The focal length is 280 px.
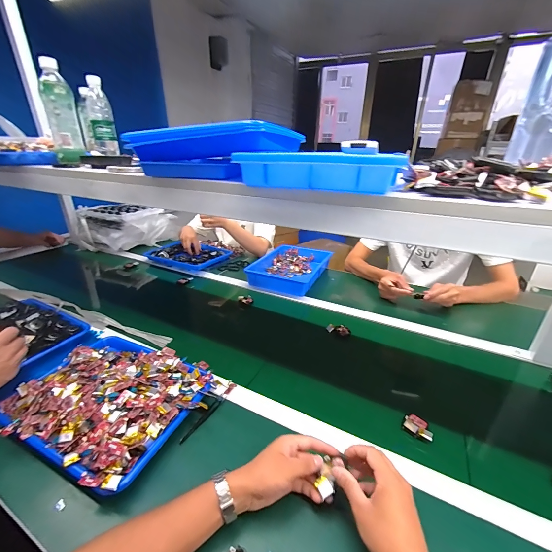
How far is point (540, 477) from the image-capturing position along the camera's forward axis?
1.429 ft

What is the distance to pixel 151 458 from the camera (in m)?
0.432

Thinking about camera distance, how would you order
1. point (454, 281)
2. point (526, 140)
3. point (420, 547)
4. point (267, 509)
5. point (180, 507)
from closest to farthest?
point (420, 547)
point (180, 507)
point (267, 509)
point (526, 140)
point (454, 281)

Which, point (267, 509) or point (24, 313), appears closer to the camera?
point (267, 509)

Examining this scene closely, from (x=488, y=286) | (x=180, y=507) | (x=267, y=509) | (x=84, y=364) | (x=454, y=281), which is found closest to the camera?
(x=180, y=507)

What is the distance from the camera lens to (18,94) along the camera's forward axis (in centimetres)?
101.4

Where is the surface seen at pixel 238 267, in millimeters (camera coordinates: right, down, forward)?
(-152, -35, 1133)

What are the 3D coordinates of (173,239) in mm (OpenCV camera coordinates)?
(-542, -191, 1467)

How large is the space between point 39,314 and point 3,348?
0.890 feet

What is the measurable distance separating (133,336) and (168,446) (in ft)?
1.193

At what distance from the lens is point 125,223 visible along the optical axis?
3.974ft

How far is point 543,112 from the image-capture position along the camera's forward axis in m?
0.425

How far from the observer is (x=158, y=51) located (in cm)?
196.8

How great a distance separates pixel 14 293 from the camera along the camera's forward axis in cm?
90.2

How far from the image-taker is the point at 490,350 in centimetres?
73.3

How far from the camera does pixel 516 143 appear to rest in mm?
463

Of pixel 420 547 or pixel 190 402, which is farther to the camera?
pixel 190 402

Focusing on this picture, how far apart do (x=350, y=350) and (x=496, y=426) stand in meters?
0.545

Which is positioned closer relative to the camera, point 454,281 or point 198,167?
point 198,167

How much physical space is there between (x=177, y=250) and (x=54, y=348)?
65.2 cm

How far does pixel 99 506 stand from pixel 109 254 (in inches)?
45.61

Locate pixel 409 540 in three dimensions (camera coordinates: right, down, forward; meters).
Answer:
(0.142, 0.283, 0.297)

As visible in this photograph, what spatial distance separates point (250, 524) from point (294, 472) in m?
0.091
